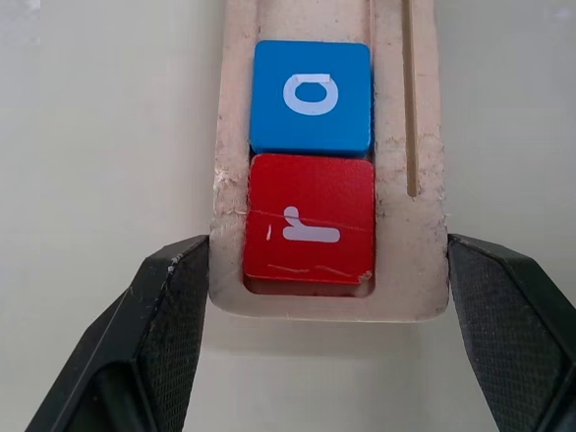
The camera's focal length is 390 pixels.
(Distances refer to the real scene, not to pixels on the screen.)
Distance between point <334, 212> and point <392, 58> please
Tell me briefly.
4.7 cm or so.
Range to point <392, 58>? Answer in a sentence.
It's roughly 10.6 cm from the lens.
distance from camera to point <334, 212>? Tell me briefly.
Maybe 9.4 cm.
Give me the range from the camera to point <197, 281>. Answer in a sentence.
I'd estimate 9.0 cm.
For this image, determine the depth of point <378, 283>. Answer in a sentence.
It's about 9.3 cm away.
